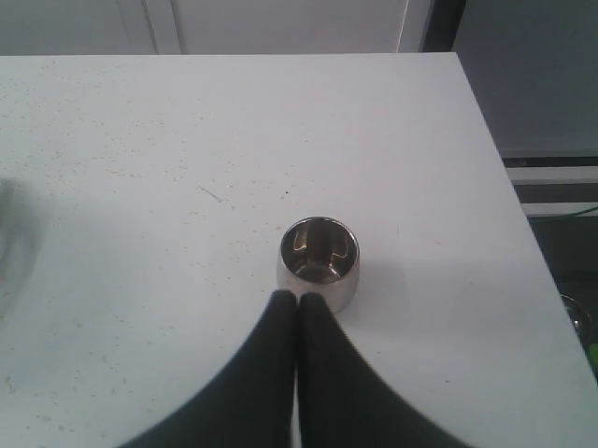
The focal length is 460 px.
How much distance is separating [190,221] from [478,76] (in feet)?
2.287

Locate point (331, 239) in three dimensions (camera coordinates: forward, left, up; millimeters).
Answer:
(415, -30, -33)

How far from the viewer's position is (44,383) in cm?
39.0

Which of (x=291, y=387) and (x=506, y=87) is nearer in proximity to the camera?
(x=291, y=387)

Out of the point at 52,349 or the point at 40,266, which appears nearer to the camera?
the point at 52,349

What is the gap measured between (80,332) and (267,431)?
0.414 meters

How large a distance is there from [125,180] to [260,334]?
48.5cm

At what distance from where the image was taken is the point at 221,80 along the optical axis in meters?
0.651

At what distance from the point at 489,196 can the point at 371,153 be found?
0.141m

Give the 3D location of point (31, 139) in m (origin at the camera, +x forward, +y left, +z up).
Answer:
(0.578, 0.331, 0.079)

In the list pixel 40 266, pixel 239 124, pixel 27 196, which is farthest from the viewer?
pixel 239 124

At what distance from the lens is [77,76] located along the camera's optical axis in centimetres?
65.9

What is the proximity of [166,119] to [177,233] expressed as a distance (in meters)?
0.187

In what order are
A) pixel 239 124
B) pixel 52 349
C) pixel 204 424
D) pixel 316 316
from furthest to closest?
pixel 239 124 → pixel 52 349 → pixel 316 316 → pixel 204 424

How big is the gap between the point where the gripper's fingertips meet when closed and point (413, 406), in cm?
30.4

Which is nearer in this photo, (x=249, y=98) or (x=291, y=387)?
(x=291, y=387)

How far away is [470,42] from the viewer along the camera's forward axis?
2.823ft

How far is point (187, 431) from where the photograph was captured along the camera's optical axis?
0.197 feet

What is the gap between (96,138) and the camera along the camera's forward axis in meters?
0.579

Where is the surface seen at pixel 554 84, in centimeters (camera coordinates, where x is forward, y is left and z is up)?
(95.6, -52.8, 24.4)

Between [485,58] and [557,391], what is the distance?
68.4 centimetres

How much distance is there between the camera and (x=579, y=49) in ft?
2.916

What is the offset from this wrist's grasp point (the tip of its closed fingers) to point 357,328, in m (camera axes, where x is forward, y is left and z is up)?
(0.299, -0.055, -0.082)

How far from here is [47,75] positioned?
2.170 feet

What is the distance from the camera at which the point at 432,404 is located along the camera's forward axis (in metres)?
0.378

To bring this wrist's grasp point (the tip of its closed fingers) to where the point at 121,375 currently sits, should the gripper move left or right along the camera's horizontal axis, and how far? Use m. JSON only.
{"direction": "left", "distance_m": 0.148}

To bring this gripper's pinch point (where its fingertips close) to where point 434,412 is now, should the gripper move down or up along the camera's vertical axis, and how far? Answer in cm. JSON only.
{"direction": "down", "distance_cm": 13.7}
